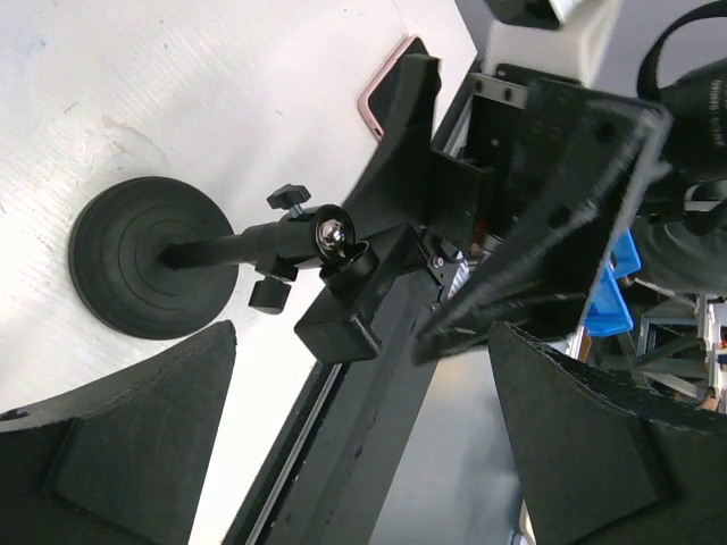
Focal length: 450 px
* **the phone near (377,99) along-axis offset from the fingertips:** 36.8 centimeters.
* **the phone near (377,99) sideways correction:** Right: 1.3 centimeters.
